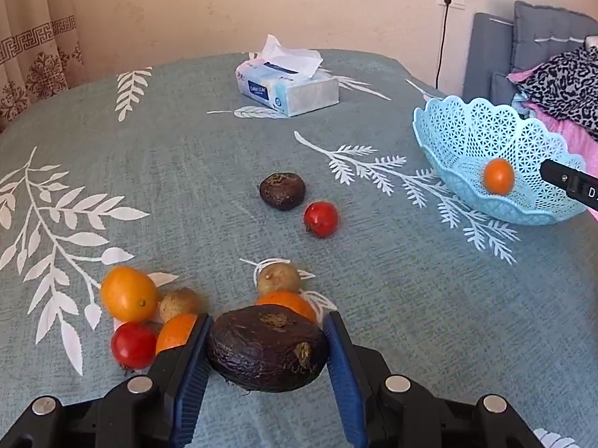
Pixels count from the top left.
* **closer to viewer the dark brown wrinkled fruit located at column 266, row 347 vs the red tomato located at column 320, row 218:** dark brown wrinkled fruit
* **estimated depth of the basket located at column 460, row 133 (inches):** 13.6
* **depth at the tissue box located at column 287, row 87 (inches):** 15.1
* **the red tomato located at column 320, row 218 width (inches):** 1.1
